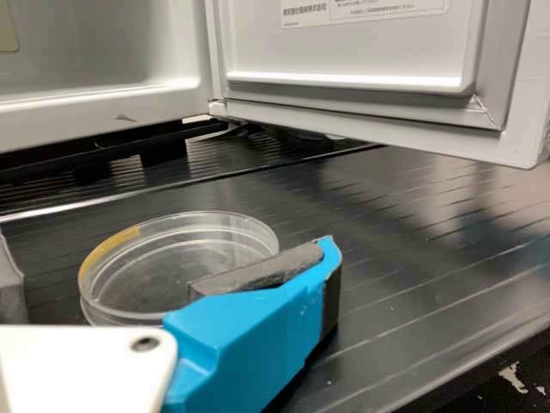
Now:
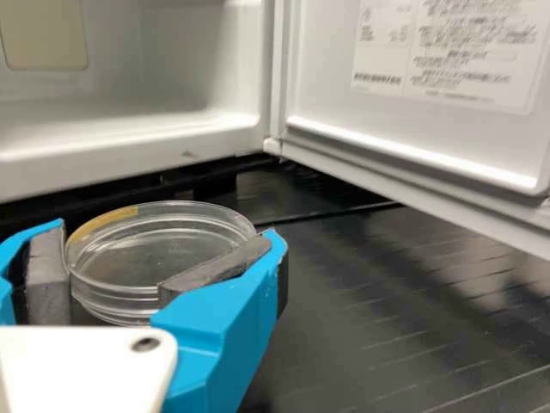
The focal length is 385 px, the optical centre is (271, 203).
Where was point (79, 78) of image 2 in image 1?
[11, 62]
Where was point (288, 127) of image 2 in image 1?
[229, 82]
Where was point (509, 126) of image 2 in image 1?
[429, 29]
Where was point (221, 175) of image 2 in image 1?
[164, 140]
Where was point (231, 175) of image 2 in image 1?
[178, 140]
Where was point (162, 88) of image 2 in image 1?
[102, 65]
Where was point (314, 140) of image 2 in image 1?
[255, 91]
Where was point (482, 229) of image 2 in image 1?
[418, 144]
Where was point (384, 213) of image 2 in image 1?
[334, 159]
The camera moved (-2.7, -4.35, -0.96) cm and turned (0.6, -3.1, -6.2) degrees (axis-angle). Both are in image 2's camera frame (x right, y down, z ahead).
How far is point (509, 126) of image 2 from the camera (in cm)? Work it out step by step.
Match in image 1: (429, 29)
Lens distortion: small
With the camera's turn undone = (429, 29) rotated by (-0.6, 3.1, 6.2) degrees = (471, 49)
Disparity in y = 49 - 126 = -77 px
Pixels from centre = 49 - 203 = -154 px
Depth = (focal length * move down - pixels from centre * move ahead) / disparity = (385 * (-4.35) - (-154) * (-0.96)) / (-77) = (-1674.75 - 147.84) / (-77) = -1822.59 / (-77) = 23.7 cm
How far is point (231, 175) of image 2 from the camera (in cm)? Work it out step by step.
Match in image 1: (178, 140)
Lens distortion: small
With the camera's turn undone = (178, 140) rotated by (-0.6, 3.1, 6.2) degrees = (207, 136)
Disparity in y = 136 - 175 = -39 px
Pixels from centre = 136 - 203 = -67 px
Depth = (focal length * move down - pixels from centre * move ahead) / disparity = (385 * (-4.35) - (-67) * (-0.96)) / (-39) = (-1674.75 - 64.32) / (-39) = -1739.07 / (-39) = 44.6 cm
